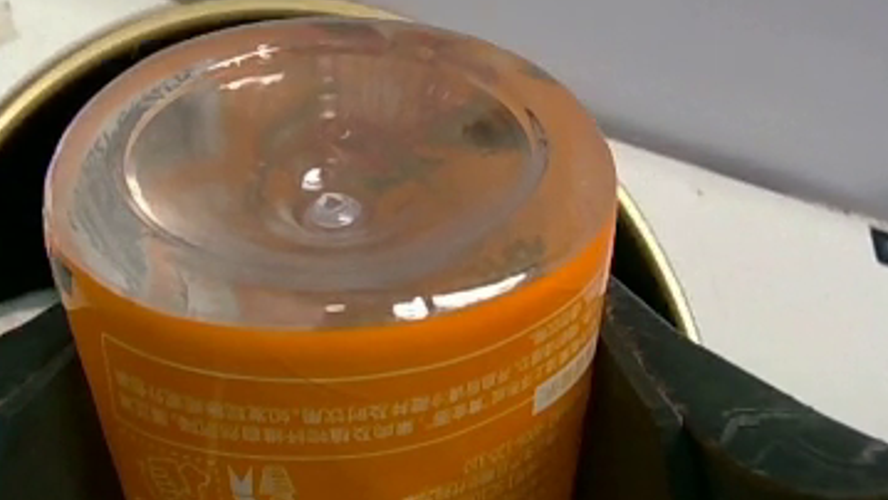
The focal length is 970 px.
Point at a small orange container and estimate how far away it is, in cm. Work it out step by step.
Pixel: (327, 231)
Opposite edges: (92, 384), (584, 384)
Size in pixels = 584 - 92 = 492 px
Real size: about 5.0 cm
Depth = focal length * real size / size in pixels = 970 * 5.0 / 492 = 9.9 cm
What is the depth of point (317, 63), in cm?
12.0
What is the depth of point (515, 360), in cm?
9.0
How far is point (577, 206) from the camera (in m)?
0.099
